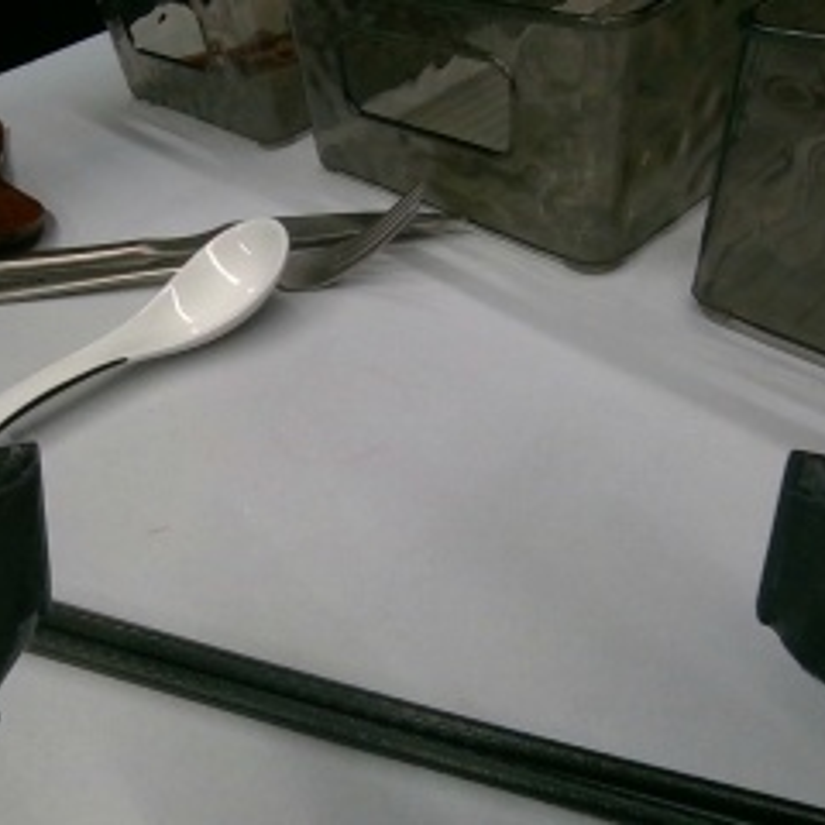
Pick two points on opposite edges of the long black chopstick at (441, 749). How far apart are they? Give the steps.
Actual size ≈ 1.0 cm
Edge pixels: (436, 769), (451, 715)
Size in pixels = √((451 - 436)² + (769 - 715)²) = 56 px
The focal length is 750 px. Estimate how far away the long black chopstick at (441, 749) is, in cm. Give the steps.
Distance = focal length · actual size / size in pixels = 750 · 1.0 / 56 = 13.4 cm
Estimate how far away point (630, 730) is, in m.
0.14
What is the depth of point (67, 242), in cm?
32.6
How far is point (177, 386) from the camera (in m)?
0.24
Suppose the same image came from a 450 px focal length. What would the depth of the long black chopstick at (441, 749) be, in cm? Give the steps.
Distance = focal length · actual size / size in pixels = 450 · 1.0 / 56 = 8.0 cm
